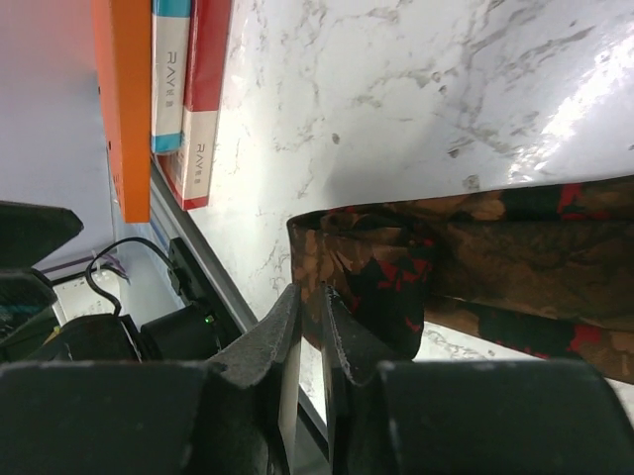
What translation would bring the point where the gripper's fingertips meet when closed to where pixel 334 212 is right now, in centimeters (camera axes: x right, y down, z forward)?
(1.1, -3.3, 3.6)

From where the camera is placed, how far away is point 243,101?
0.244 metres

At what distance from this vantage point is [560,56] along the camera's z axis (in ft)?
0.367

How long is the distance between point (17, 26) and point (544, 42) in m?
0.466

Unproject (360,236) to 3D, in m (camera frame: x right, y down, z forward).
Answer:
(0.017, -0.001, 0.151)

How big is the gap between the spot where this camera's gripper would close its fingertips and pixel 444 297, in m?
0.057

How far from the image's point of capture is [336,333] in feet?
0.314

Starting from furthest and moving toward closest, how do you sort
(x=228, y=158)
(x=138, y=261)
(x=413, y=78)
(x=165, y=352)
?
(x=138, y=261) → (x=165, y=352) → (x=228, y=158) → (x=413, y=78)

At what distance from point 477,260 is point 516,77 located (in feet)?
0.201

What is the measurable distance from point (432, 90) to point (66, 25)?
42.5 centimetres

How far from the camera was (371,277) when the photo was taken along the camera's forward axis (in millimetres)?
137

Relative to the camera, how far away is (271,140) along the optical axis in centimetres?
23.3

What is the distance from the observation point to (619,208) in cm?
10.4

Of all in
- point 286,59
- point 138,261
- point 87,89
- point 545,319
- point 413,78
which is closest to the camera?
point 545,319

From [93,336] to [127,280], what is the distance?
39.6 cm

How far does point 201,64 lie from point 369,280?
0.605ft

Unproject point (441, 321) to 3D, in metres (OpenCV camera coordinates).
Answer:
(0.055, 0.036, 0.168)

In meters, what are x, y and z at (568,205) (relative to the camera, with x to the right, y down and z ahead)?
(0.074, -0.010, 0.113)

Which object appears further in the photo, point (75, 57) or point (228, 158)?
point (75, 57)

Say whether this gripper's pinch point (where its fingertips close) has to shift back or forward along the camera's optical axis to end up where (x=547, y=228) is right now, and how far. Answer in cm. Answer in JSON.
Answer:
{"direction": "back", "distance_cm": 3.2}

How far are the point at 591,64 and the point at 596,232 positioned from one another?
4.7cm

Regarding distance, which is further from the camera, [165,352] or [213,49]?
[165,352]

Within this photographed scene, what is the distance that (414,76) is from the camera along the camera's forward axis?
14.9 centimetres

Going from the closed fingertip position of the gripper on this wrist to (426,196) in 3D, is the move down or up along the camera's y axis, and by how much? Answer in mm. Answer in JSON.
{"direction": "up", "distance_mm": 38}

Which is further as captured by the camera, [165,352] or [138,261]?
[138,261]

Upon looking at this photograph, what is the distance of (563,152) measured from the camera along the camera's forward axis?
11.9 centimetres

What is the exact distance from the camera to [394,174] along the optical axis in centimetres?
17.0
